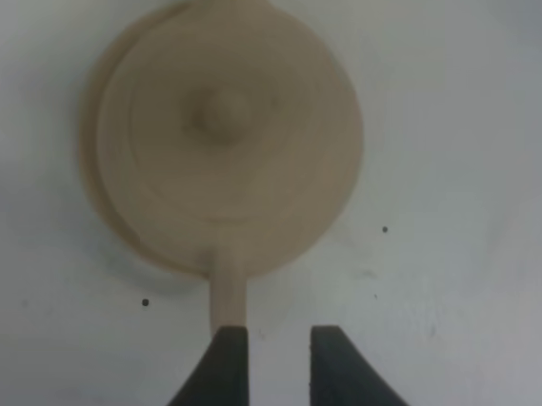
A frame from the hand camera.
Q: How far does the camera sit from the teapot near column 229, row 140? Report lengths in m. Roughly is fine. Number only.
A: 0.21
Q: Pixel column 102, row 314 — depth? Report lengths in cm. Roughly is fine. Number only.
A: 23
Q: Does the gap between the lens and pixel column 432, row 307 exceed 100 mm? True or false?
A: true
